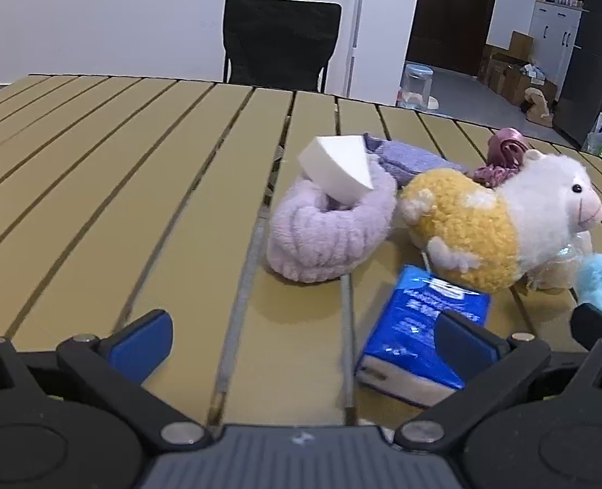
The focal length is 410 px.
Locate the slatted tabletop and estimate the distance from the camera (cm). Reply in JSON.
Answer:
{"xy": [87, 187], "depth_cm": 30.0}

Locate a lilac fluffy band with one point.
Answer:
[326, 239]

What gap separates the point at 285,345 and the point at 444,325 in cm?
9.9

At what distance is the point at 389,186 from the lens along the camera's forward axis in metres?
0.25

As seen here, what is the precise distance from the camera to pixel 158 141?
385 millimetres

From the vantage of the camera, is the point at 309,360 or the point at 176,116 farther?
the point at 176,116

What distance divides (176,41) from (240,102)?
54.65 inches

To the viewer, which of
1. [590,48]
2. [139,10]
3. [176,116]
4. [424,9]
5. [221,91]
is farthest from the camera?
[424,9]

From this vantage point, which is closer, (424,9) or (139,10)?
(139,10)

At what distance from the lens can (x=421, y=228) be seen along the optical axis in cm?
25.5

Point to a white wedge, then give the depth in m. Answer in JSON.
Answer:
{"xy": [337, 170], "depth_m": 0.224}

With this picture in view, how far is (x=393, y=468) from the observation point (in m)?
0.05

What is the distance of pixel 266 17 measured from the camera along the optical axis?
3.664 ft

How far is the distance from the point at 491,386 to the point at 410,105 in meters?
1.89

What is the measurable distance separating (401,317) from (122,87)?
0.51 meters

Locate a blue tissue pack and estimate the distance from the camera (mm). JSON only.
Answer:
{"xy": [422, 344], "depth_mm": 180}

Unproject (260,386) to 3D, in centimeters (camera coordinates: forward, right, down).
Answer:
(18.3, -1.9, 6.7)

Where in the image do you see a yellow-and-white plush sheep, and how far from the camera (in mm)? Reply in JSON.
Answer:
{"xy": [499, 225], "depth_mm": 211}

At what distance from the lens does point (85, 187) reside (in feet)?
0.98

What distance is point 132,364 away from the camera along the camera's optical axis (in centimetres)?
10.8

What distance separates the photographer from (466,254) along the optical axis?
21.4 centimetres

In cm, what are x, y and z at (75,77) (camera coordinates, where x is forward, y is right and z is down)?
(55.4, -36.7, -26.3)
